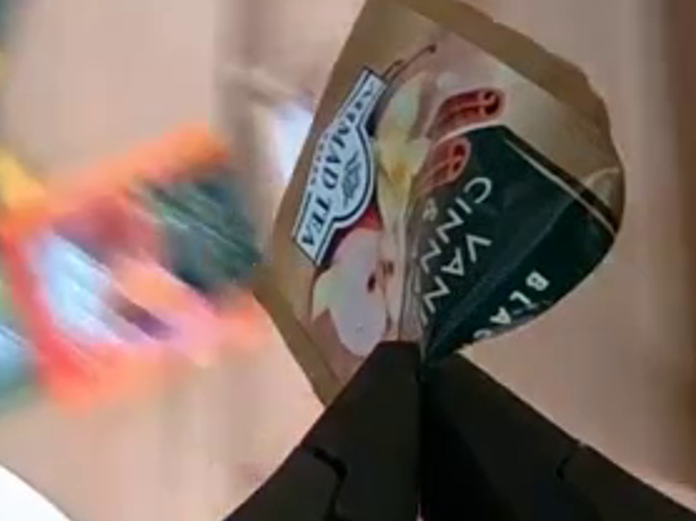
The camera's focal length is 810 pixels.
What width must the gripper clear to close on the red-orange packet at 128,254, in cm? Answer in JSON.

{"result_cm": 7.3}

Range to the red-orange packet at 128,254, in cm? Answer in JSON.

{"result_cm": 24.8}

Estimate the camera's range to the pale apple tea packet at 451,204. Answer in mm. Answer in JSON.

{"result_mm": 110}

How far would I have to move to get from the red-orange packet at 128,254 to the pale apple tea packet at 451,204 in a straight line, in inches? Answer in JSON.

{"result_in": 6.3}

